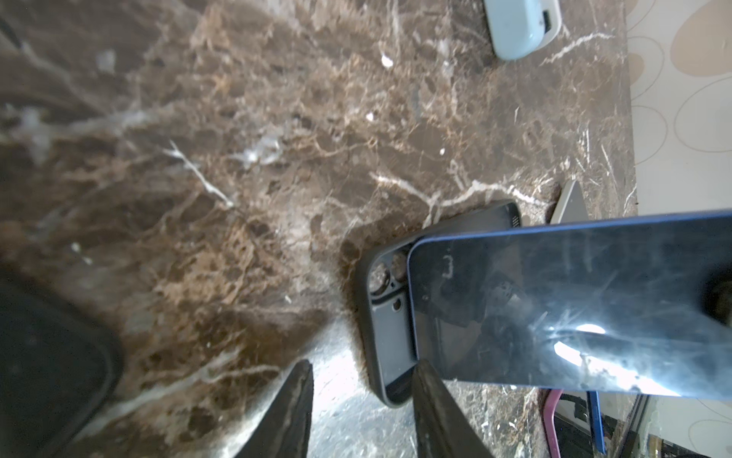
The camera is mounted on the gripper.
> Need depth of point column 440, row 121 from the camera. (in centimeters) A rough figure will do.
16cm.
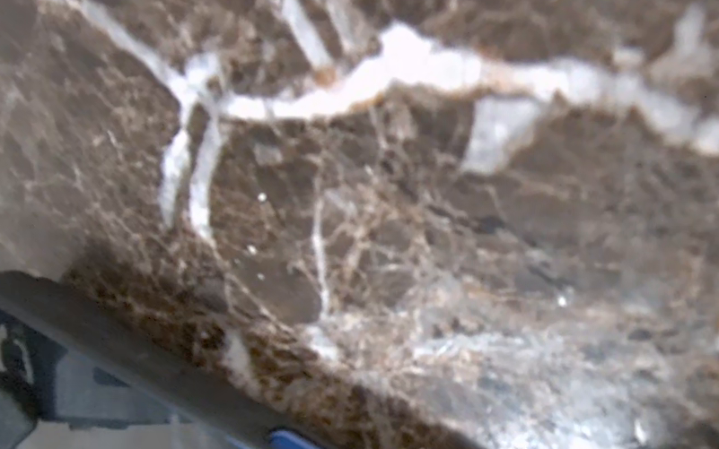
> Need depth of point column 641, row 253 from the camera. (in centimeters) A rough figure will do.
7cm.
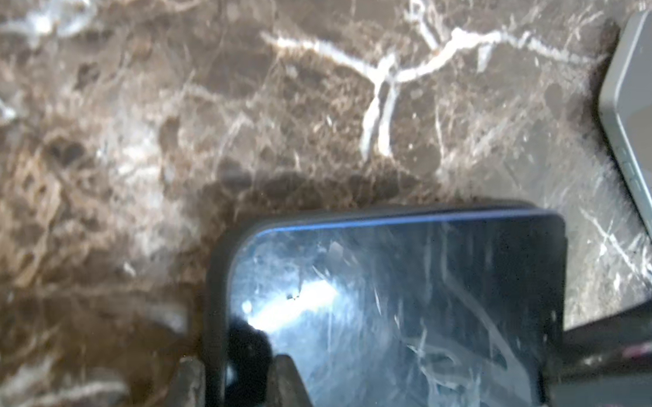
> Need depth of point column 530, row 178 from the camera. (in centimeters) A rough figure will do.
20cm.
